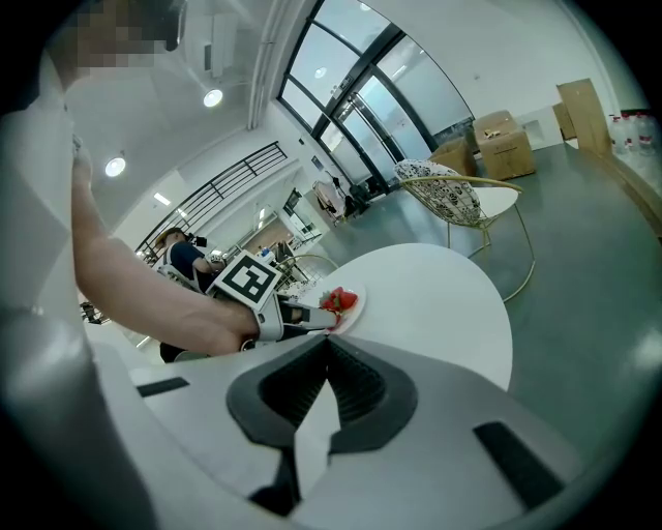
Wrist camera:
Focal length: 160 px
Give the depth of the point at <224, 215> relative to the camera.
It's about 388.9 centimetres away.
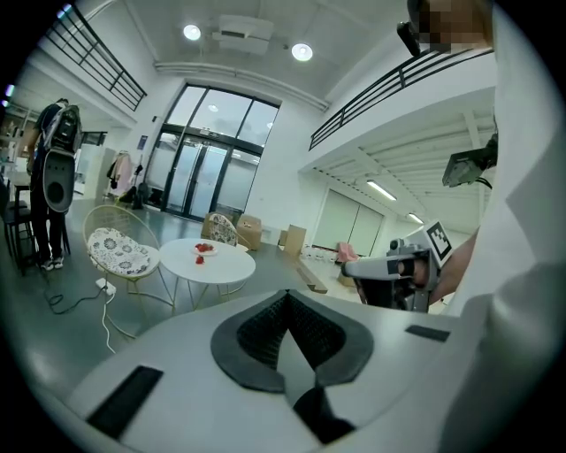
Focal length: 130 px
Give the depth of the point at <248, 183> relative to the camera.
It's about 384.4 centimetres away.
